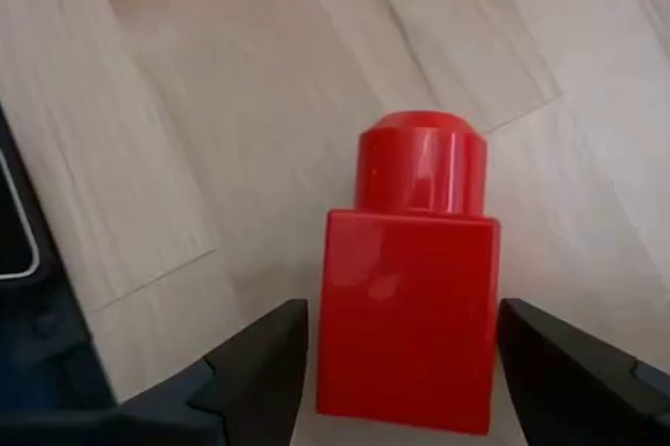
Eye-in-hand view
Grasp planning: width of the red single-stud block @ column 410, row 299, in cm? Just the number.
3
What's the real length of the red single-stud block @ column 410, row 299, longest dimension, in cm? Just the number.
5
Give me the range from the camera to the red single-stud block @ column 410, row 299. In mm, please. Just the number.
79
